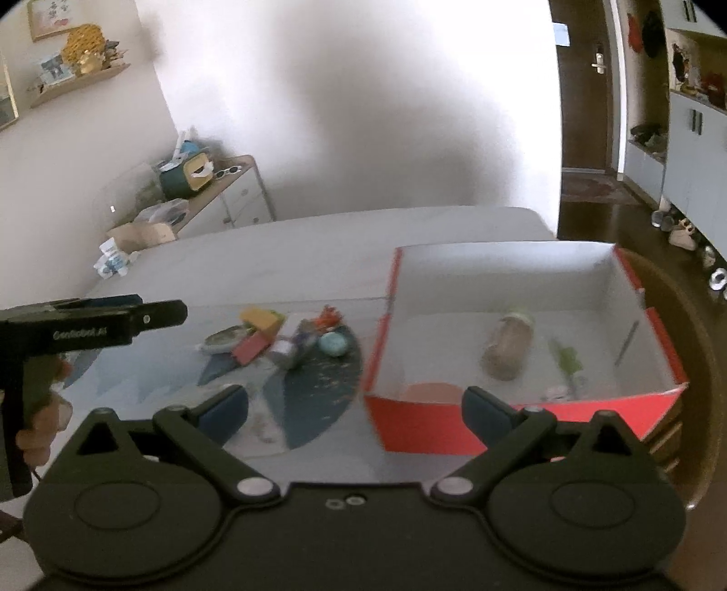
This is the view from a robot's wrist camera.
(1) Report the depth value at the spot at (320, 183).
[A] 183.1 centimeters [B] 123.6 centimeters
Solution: B
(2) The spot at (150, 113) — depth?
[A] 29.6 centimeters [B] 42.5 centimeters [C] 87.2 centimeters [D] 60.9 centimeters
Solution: C
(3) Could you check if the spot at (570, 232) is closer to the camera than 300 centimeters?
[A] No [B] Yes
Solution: B
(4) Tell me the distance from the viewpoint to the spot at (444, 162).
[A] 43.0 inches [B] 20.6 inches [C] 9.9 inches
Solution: A
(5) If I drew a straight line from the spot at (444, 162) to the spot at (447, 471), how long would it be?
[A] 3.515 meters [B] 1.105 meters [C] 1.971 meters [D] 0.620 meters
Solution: B
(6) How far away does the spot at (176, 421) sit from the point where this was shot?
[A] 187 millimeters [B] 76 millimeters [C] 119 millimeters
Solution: B
